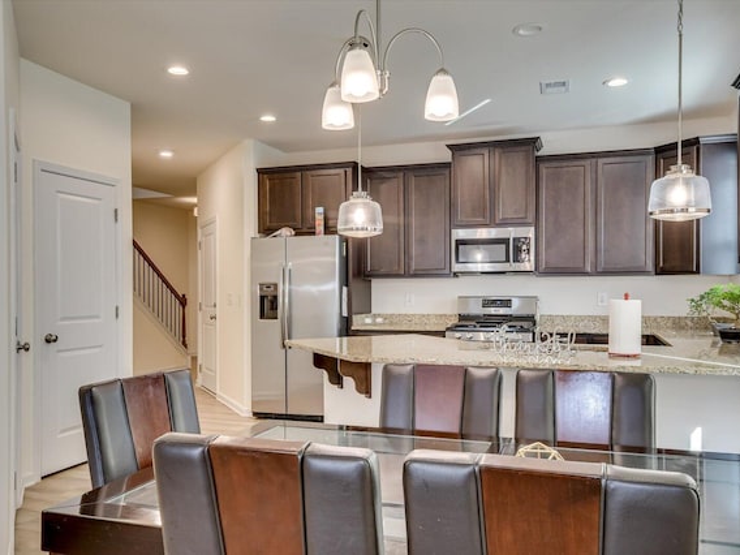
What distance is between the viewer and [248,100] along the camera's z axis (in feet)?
14.3

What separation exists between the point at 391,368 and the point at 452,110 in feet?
3.27

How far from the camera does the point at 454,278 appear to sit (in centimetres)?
554

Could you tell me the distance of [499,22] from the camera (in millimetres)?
3065

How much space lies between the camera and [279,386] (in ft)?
17.0

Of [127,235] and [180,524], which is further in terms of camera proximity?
[127,235]

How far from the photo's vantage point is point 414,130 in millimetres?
5233

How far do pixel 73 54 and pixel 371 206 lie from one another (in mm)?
2205

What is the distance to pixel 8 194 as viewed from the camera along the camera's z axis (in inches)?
98.5

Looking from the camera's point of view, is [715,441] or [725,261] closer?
[715,441]

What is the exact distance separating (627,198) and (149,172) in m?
5.46

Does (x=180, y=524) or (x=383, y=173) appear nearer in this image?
(x=180, y=524)

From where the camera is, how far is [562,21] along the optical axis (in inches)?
120

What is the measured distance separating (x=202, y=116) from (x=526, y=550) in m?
4.60

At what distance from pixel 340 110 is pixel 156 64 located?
2055 mm

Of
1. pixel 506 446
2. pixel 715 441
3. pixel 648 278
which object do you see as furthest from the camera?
pixel 648 278

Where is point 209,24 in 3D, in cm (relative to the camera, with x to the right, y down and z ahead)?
(-87, -138, 308)

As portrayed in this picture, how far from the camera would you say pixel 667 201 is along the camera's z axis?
2365mm

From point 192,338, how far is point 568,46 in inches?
318

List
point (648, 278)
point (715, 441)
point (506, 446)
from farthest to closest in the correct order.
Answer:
point (648, 278) → point (715, 441) → point (506, 446)

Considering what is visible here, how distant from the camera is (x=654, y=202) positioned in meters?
2.43

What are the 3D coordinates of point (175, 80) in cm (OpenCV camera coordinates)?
(-135, -136, 391)

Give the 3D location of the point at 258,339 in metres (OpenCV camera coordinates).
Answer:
(-1.04, 0.58, 5.30)
